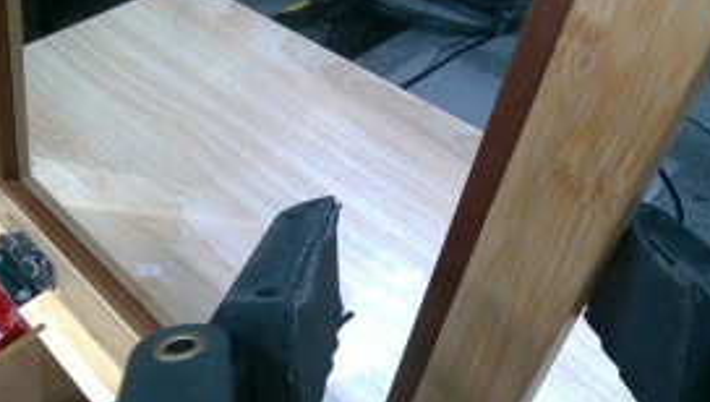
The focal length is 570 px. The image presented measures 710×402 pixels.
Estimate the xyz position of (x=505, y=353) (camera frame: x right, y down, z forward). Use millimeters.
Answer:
(23, 23, 83)

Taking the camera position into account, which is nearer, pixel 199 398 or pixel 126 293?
pixel 199 398

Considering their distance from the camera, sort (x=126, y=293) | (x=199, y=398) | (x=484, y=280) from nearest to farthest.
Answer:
(x=199, y=398) < (x=484, y=280) < (x=126, y=293)

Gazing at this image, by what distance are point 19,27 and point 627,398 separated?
28.3 centimetres

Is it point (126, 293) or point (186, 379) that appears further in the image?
point (126, 293)

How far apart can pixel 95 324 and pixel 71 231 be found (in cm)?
4.0

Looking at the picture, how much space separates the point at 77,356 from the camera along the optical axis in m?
0.20

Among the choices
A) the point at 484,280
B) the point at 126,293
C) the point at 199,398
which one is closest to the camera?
the point at 199,398

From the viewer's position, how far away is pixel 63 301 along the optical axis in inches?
8.37

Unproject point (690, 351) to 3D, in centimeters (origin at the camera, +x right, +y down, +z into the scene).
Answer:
(4.2, 1.9, 6.7)

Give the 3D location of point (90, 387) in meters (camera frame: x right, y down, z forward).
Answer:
(-0.083, 0.059, 0.190)

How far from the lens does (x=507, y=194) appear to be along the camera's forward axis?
75mm

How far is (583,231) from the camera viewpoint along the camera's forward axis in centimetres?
6.6

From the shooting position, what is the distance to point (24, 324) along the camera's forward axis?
0.714ft

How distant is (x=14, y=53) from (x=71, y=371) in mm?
111

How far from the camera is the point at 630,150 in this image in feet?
0.21

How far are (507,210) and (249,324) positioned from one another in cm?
3.6

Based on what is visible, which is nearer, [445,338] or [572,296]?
[572,296]

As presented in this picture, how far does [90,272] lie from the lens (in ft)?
0.67

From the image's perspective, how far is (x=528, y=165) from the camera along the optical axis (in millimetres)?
82

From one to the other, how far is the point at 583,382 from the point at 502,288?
0.21 meters

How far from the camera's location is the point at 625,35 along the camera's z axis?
7.1 centimetres

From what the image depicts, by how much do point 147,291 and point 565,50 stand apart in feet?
0.55
